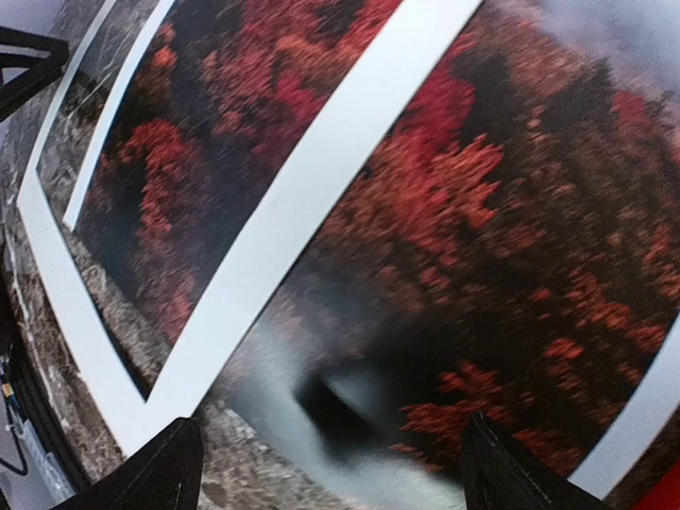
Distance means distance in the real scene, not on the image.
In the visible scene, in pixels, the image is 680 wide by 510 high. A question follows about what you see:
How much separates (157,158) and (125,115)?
0.05 metres

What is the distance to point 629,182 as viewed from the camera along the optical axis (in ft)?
0.26

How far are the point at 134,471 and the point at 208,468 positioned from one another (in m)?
0.10

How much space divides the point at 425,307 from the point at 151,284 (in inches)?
4.84

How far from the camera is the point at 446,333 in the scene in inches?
3.97

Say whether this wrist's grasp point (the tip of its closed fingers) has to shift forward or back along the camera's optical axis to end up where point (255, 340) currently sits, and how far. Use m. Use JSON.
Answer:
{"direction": "forward", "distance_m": 0.035}

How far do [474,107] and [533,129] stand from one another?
19mm

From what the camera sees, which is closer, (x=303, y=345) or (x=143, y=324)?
(x=303, y=345)

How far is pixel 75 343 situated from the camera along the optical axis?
19.9 cm

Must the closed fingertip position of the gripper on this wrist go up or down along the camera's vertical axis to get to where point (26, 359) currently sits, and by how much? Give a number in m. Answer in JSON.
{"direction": "down", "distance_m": 0.047}

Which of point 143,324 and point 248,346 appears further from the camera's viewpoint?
point 143,324

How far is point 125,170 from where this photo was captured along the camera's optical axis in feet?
0.56

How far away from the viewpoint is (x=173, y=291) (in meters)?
0.15

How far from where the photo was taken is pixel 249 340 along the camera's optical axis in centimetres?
13.0

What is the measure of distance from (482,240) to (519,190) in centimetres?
1.8

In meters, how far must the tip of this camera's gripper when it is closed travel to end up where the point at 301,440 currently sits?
0.03

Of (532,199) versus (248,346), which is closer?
(532,199)

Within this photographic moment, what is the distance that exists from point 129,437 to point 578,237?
23.3cm

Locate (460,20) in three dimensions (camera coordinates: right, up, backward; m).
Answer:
(0.044, 0.080, -0.101)

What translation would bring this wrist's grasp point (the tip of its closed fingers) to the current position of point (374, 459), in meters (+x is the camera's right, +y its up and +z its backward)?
(0.014, -0.016, -0.014)

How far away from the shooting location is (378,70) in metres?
0.11

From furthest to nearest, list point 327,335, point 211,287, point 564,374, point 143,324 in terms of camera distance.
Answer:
point 143,324 → point 211,287 → point 327,335 → point 564,374

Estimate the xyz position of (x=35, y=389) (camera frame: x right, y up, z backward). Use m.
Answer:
(-0.272, -0.123, -0.244)

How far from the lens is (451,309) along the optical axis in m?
0.10

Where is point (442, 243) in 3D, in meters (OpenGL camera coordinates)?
(0.033, 0.003, -0.102)

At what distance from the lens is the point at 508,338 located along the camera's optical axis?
9.3 centimetres

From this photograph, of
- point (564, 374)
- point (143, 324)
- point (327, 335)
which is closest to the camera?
point (564, 374)
